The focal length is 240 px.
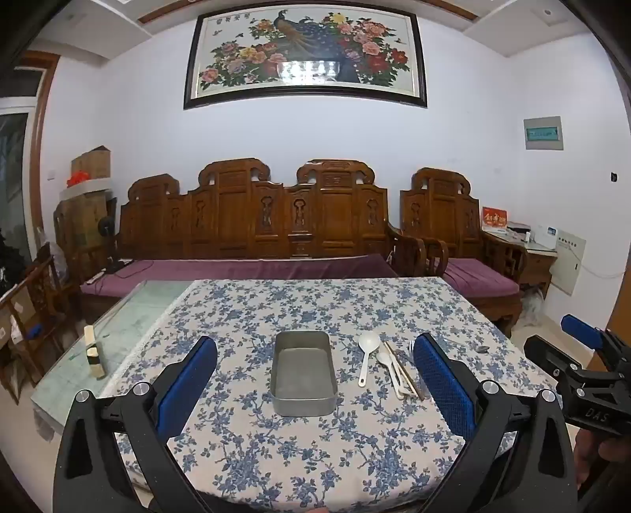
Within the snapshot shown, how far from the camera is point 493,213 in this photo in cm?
155.6

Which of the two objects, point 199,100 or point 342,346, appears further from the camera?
point 199,100

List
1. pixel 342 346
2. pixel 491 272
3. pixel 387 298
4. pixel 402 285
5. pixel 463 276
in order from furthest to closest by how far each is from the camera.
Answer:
pixel 491 272 → pixel 463 276 → pixel 402 285 → pixel 387 298 → pixel 342 346

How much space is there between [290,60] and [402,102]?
86.9cm

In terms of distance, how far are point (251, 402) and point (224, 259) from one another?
130.1cm

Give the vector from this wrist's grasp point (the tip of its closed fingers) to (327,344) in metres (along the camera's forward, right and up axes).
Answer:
(0.423, 0.029, -0.144)

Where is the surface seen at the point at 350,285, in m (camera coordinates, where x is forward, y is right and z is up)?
(0.928, 0.137, -0.065)

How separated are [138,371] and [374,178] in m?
1.638

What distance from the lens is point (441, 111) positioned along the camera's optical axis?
4.551 ft

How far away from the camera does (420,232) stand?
5.266 ft

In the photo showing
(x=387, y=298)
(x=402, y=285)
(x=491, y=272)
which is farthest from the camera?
(x=491, y=272)

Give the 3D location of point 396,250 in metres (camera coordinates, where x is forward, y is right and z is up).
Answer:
(1.391, 0.483, 0.108)

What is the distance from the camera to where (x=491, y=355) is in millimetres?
496

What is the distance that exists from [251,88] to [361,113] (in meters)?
0.799

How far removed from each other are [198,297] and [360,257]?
1054 mm

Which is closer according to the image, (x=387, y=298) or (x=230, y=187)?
(x=387, y=298)

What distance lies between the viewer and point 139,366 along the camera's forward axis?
454 millimetres

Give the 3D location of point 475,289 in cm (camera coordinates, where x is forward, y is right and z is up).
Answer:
(107.6, 84.2, -11.2)

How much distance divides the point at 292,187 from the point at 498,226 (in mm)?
1675

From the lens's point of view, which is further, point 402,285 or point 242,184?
point 242,184

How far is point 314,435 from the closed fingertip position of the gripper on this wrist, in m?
0.335

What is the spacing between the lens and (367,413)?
0.390 m

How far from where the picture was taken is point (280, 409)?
0.377m

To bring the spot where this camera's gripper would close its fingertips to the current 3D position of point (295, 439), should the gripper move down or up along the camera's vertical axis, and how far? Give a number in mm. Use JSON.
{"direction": "down", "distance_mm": 257}

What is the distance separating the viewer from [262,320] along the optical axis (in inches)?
27.46

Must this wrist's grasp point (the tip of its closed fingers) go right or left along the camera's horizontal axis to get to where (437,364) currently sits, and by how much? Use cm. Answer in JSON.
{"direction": "right", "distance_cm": 5.2}

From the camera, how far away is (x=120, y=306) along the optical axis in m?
0.702
